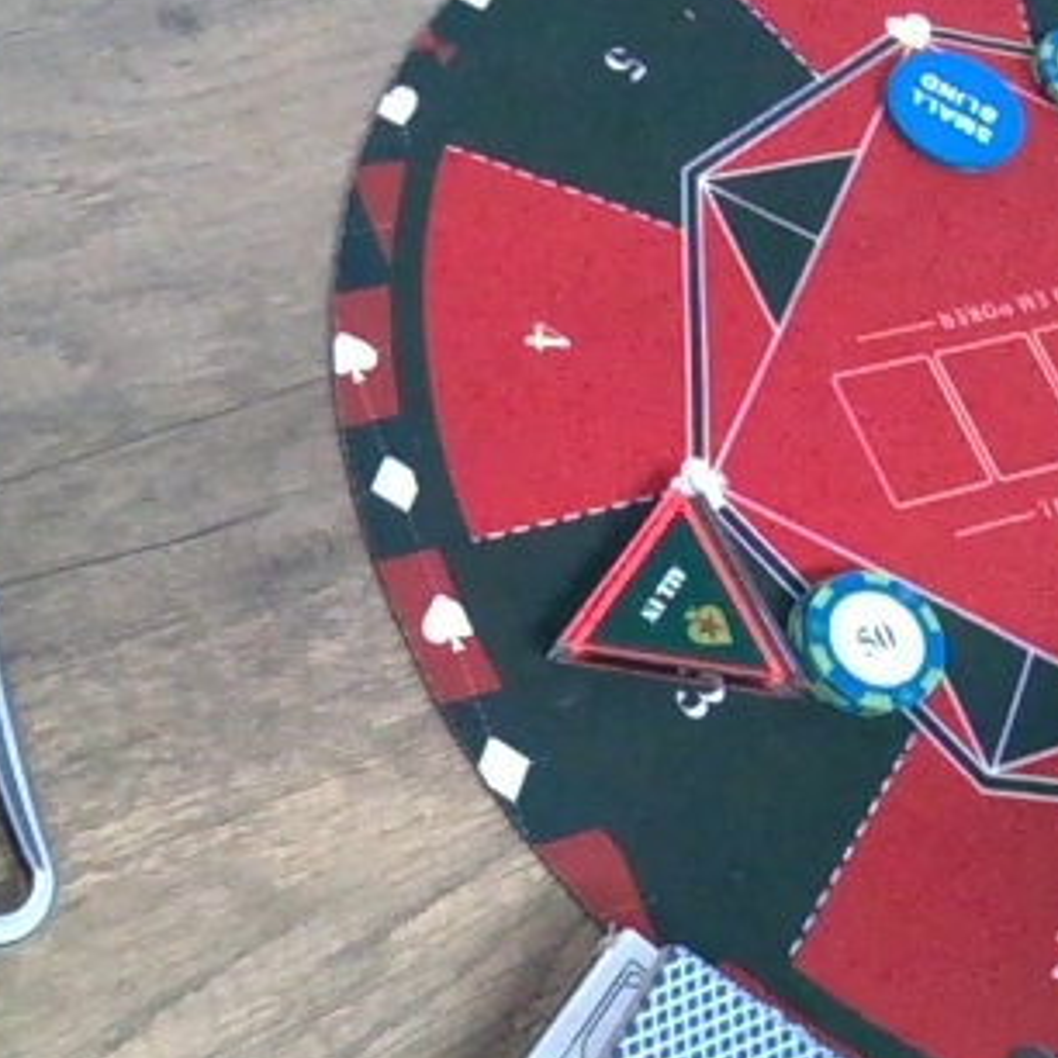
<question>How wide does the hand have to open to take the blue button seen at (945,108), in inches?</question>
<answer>2.0in</answer>
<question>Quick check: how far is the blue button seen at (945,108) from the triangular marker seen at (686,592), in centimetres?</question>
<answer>21.5cm</answer>
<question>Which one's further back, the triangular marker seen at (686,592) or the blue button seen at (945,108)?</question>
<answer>the blue button</answer>
